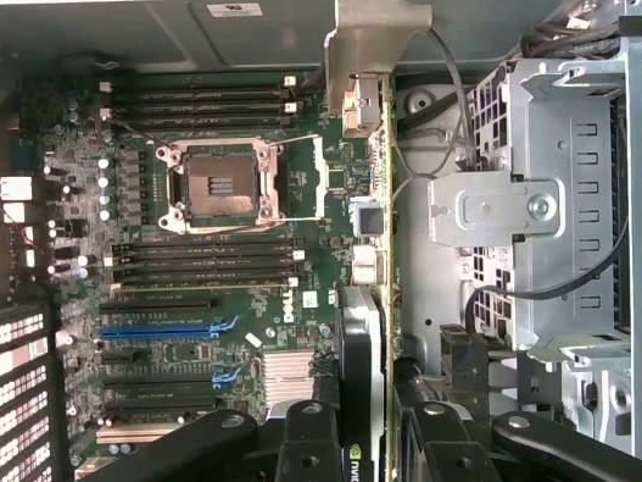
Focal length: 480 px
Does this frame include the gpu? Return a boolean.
True
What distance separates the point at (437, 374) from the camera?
Roughly 15.9 in
